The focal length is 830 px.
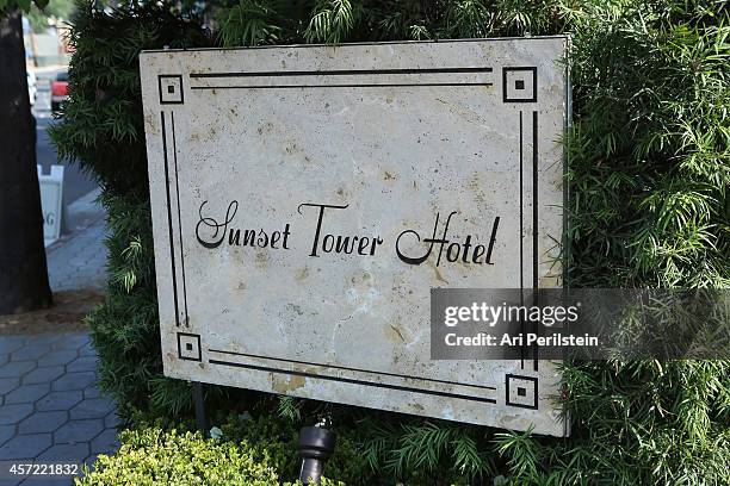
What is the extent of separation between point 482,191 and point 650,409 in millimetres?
826

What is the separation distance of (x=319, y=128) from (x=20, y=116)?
3951mm

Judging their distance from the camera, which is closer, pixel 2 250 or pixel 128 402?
pixel 128 402

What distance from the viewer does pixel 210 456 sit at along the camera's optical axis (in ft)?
10.2

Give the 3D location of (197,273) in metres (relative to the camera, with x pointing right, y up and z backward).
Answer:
(-0.64, -0.12, -3.18)

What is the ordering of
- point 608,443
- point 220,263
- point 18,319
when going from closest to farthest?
1. point 608,443
2. point 220,263
3. point 18,319

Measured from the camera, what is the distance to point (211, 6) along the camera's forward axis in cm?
445

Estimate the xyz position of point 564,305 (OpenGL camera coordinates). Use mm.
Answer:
(622, -195, -2578)

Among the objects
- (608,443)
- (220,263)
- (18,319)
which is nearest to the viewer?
(608,443)

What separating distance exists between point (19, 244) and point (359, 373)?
4030 millimetres

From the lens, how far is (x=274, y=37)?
118 inches

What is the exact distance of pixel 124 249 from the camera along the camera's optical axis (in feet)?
11.7

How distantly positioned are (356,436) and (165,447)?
29.4 inches

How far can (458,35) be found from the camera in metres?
2.72

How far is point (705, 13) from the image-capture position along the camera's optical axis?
2.28 meters

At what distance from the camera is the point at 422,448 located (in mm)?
2904

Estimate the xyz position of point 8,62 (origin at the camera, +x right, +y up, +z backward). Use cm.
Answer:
(-251, 127, -583)

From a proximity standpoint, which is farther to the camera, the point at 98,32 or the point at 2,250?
the point at 2,250

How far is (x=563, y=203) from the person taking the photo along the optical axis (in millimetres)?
2498

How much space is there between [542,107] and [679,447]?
3.57ft

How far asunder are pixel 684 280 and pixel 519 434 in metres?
0.76

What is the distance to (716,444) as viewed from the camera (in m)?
2.45

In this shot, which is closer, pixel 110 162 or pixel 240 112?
pixel 240 112
